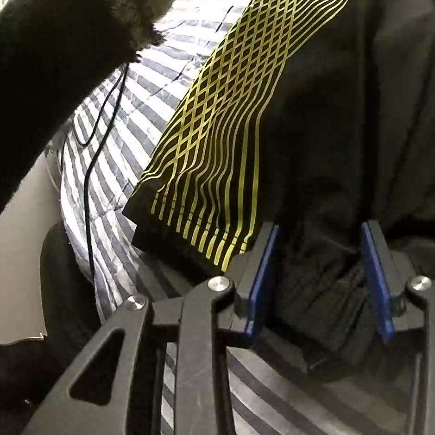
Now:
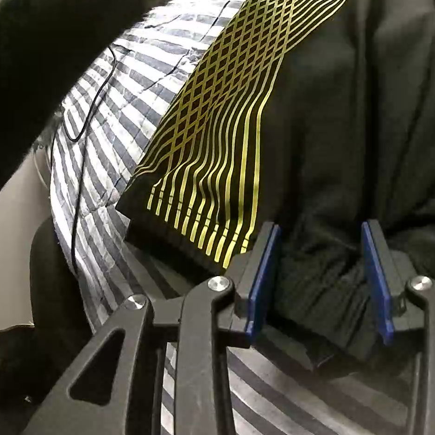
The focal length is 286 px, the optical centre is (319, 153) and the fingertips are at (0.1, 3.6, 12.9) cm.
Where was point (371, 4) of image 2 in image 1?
[372, 5]
